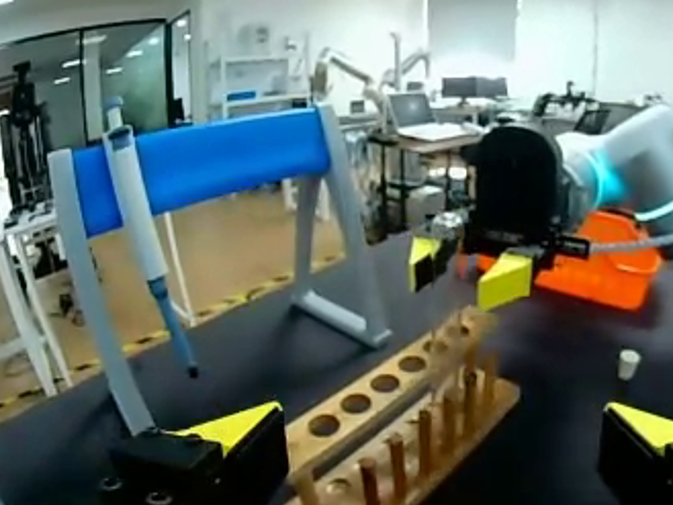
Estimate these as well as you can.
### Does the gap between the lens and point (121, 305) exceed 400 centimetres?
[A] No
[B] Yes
A

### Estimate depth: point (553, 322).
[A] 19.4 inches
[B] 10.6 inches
A

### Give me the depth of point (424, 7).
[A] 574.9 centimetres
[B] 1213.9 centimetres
A

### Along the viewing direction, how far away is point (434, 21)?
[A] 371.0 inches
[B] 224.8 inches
B

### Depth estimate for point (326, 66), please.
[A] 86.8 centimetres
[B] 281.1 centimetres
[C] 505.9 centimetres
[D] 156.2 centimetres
B

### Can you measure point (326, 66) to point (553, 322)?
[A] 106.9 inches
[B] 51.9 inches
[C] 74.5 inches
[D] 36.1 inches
A

